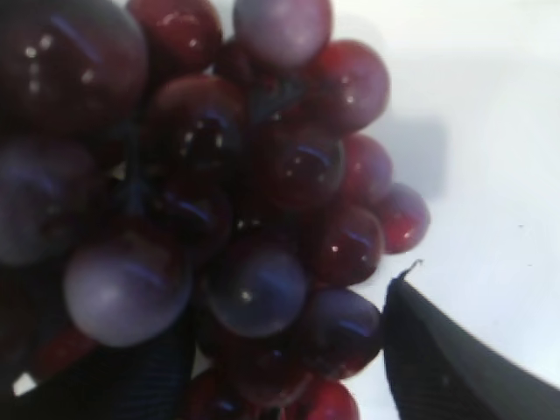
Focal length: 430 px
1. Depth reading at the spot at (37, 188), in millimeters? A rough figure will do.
58
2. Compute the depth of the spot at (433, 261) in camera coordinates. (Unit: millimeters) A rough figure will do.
145
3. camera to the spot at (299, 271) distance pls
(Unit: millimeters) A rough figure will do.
78
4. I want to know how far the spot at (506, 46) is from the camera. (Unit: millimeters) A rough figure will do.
138
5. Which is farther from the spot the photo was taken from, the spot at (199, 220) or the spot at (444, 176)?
spot at (444, 176)
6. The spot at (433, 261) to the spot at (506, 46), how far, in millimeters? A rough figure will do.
73
